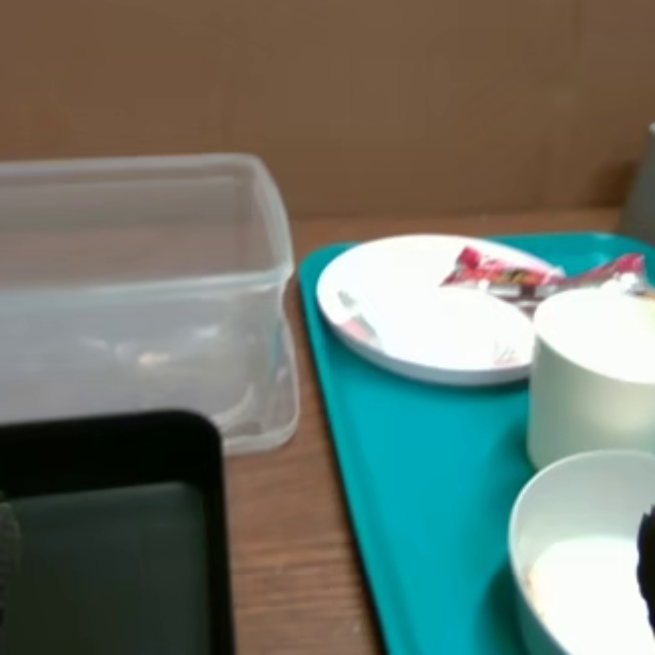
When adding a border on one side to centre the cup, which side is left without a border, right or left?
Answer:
left
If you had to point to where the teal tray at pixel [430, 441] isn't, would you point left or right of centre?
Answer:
left
